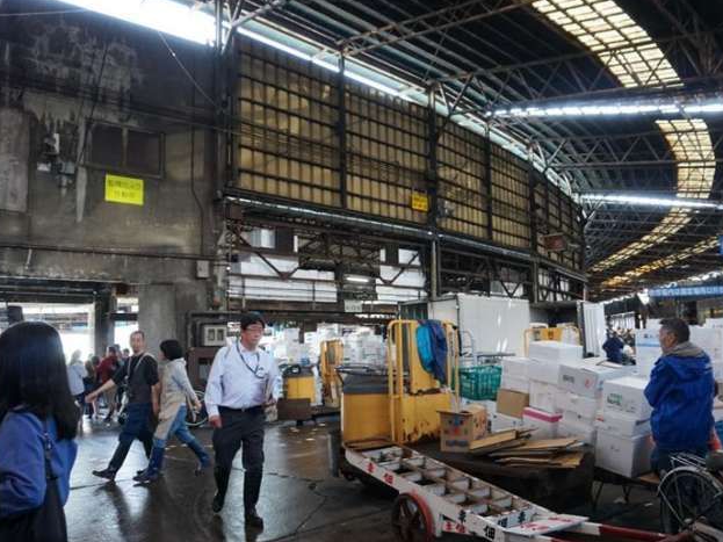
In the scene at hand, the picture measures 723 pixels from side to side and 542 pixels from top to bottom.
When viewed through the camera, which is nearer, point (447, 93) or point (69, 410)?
point (69, 410)

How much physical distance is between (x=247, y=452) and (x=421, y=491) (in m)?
1.81

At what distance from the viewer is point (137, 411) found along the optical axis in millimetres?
7482

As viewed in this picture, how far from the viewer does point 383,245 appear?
17863 mm

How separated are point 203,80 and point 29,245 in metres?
5.48

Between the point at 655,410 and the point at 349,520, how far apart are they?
3042mm

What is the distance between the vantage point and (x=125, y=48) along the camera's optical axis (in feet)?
42.9

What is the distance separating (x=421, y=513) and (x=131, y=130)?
11500 millimetres

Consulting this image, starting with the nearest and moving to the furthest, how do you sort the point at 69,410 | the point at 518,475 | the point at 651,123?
the point at 69,410 < the point at 518,475 < the point at 651,123

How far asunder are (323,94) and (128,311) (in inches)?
313

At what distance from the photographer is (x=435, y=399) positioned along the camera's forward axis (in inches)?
274

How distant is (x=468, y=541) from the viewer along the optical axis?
15.8ft

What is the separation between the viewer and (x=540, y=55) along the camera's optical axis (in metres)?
16.2

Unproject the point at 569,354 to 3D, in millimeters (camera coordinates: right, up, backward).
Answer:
(2326, -936, -6199)

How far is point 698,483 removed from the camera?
3.67m

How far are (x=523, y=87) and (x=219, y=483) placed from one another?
670 inches

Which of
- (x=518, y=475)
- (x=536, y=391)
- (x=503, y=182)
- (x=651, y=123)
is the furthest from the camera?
(x=503, y=182)

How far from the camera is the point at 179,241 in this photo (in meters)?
13.4

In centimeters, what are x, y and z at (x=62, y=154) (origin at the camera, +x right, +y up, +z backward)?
(-608, 236, -1209)

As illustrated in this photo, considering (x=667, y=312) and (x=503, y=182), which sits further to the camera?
(x=503, y=182)

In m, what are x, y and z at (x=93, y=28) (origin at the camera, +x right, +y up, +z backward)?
(-5.71, 5.18, -12.72)

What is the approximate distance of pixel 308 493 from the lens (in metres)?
6.59

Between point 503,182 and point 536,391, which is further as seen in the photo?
point 503,182
